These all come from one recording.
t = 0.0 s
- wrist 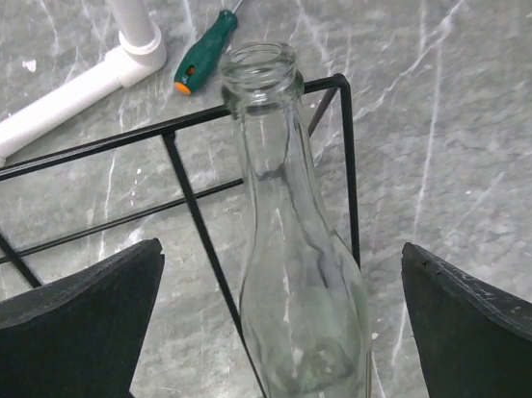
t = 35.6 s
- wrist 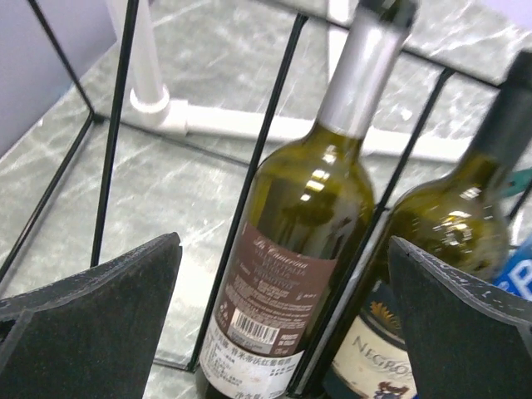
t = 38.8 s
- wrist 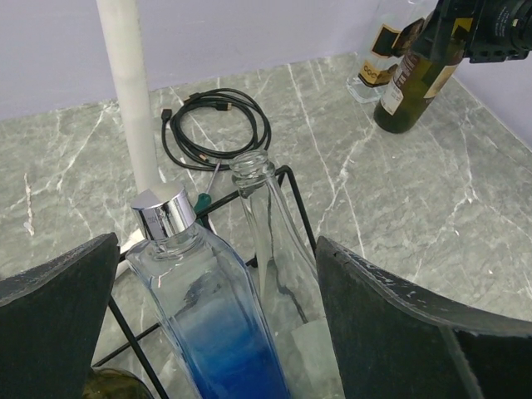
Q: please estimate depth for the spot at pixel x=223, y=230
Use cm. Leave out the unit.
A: 49.0
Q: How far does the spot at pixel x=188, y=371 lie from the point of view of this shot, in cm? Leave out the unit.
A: 22.1
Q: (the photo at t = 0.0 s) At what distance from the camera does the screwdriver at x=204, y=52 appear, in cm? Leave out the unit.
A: 37.9
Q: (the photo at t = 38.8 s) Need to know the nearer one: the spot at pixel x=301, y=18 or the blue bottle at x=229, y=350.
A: blue bottle at x=229, y=350
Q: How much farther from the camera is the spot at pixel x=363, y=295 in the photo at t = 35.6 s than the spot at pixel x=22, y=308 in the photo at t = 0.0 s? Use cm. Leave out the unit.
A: 13.1
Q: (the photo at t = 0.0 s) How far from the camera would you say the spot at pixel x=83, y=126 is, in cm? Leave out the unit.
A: 38.6
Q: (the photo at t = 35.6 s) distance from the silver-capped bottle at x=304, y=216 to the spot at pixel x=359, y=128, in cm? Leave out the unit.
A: 5.3
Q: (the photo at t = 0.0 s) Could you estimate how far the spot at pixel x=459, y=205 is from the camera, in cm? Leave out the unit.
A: 40.3
